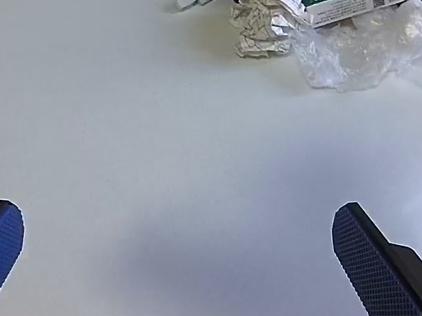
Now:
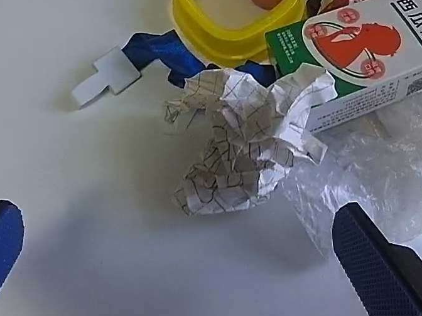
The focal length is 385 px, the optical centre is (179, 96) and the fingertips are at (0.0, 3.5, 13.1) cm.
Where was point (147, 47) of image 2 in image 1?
out of view
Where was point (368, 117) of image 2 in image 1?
[348, 19]
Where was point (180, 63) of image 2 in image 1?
out of view
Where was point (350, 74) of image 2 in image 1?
out of view
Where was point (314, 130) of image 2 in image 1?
[316, 24]
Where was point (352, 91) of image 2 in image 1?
out of view
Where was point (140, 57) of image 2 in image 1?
out of view
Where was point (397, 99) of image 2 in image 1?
[368, 10]
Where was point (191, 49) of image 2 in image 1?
out of view
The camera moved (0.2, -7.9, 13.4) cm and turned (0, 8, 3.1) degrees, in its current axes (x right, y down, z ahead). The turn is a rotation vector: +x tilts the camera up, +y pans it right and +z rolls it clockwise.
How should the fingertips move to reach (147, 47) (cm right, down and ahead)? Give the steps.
Match in image 1: out of view, so can't triangulate
Depth by eye ≈ 19.5 cm
Right of the camera = (x − centre x) × depth / focal length = (147 − 179) × 19.5 / 385 = -1.6 cm
Down from the camera = (y − centre y) × depth / focal length = (47 − 96) × 19.5 / 385 = -2.5 cm
Offset = (right, down, depth) − fingertips = (-1.6, -2.5, 19.5) − (0.0, 3.5, 13.1) = (-1.6, -6.0, 6.4) cm
Is that point where the fingertips would close? no
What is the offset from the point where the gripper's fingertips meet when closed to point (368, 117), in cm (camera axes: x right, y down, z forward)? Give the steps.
Match in image 1: (348, 19)
Lens distortion: too large to triangulate
Depth by eye ≈ 17.1 cm
Right of the camera ≈ 9.2 cm
Down from the camera ≈ 1.0 cm
Offset = (right, down, depth) − fingertips = (9.2, 1.0, 17.1) − (0.0, 3.5, 13.1) = (9.2, -2.5, 4.0) cm
Is that point where the fingertips would close? no
